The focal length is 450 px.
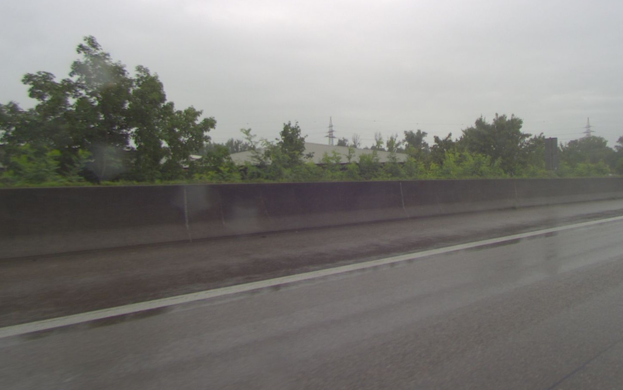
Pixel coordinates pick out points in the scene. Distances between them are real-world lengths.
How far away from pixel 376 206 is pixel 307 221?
8.44 feet

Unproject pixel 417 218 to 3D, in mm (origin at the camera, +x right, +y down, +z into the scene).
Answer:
(3147, 679, 13386)

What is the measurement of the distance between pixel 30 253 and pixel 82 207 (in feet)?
3.51

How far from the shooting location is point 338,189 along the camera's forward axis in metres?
12.2

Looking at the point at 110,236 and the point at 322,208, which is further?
the point at 322,208

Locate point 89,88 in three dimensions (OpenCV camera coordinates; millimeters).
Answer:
(-8131, -3769, 16888)

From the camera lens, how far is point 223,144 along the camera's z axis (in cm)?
2195

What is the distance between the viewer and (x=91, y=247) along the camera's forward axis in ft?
27.2

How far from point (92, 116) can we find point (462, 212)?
1619 cm

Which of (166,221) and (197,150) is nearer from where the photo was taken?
(166,221)

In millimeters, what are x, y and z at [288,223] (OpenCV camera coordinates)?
(-527, 657, 10908)

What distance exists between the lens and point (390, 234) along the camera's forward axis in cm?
1031

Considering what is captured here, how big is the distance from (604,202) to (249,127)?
16.3 m

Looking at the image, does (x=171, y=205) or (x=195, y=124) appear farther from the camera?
(x=195, y=124)

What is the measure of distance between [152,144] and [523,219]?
1426 cm

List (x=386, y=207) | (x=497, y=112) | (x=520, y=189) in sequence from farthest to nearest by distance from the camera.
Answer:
(x=497, y=112) > (x=520, y=189) > (x=386, y=207)

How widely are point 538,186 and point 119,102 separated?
1715 cm

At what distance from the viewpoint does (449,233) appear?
1036 centimetres

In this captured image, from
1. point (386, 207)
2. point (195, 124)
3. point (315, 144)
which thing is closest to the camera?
point (386, 207)

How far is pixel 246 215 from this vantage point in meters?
10.3

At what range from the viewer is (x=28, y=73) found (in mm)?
17865

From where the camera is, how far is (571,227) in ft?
36.2

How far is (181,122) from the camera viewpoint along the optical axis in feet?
66.7
